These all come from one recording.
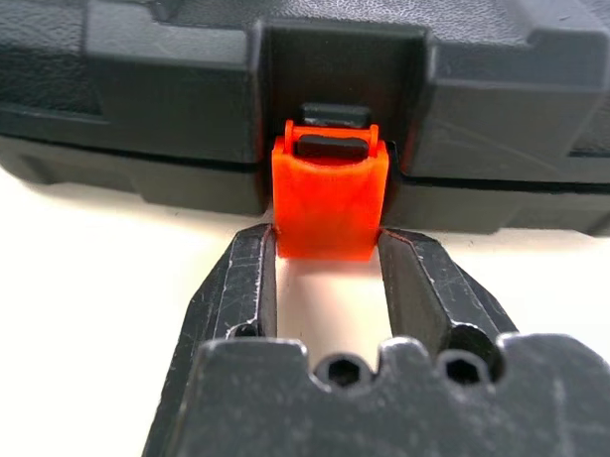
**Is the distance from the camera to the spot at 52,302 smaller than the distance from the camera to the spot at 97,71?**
No

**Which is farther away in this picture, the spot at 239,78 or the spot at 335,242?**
spot at 335,242

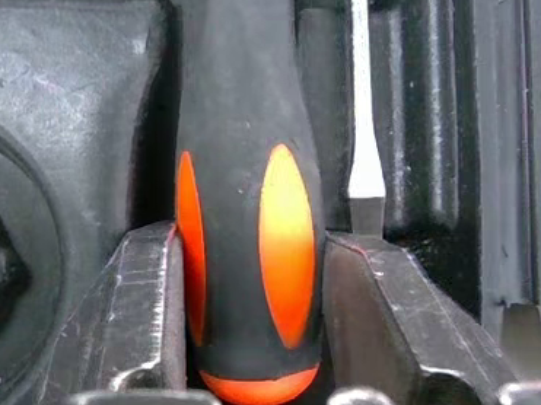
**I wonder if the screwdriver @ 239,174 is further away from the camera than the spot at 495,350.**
Yes

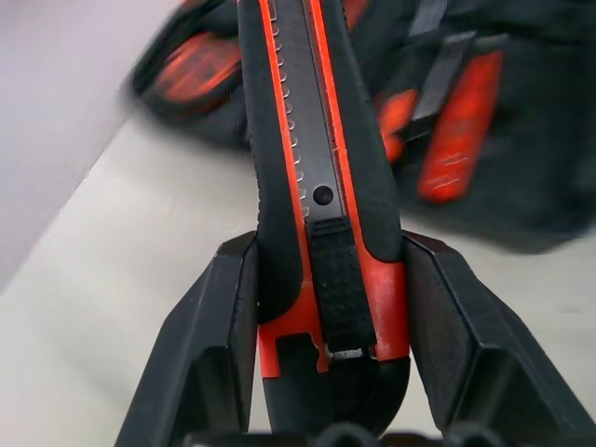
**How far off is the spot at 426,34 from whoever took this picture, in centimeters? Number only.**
22.9

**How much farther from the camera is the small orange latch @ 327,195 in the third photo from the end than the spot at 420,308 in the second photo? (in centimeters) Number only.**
2.0

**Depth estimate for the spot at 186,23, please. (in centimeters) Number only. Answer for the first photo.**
7.9

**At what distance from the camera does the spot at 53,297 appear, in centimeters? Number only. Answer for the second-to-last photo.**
9.7

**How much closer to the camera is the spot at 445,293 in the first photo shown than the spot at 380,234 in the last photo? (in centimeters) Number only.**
2.0

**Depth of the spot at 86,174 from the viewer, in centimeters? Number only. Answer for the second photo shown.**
9.6

